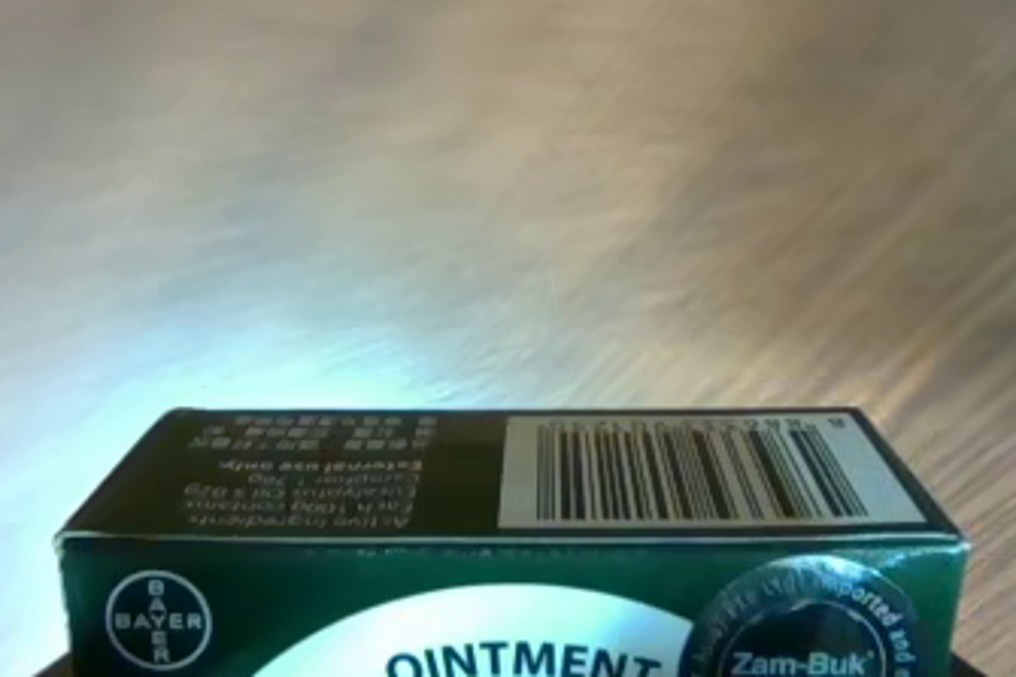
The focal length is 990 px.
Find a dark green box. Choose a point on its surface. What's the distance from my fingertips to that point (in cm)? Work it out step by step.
Where the fingertips would meet: at (535, 649), depth ≈ 9.5 cm
Dark green box: at (447, 623), depth ≈ 6.4 cm
Ahead = object depth − fingertip depth = 6.4 − 9.5 = -3.1 cm
Right of the fingertips ≈ -0.6 cm
Down from the fingertips ≈ -1.3 cm
Straight-line distance = √(ahead² + right² + down²) = √((-3.1)² + (-0.6)² + (-1.3)²) = 3.4 cm
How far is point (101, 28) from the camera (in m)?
0.184
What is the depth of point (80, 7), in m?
0.184
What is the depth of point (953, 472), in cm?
15.7
